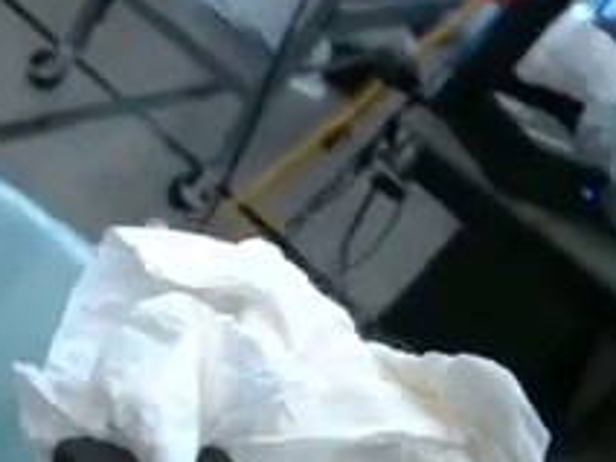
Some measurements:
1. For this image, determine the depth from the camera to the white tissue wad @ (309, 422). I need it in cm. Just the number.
11.9
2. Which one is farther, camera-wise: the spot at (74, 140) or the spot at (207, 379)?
spot at (74, 140)
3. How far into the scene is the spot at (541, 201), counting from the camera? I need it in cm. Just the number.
98.6
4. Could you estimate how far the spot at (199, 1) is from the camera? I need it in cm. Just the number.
299.2
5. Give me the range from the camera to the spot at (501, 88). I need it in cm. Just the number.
101.6
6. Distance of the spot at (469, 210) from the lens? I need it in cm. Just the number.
100.9
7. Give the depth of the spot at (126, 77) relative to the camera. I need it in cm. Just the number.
316.8
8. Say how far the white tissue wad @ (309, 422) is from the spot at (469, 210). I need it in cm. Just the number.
90.4
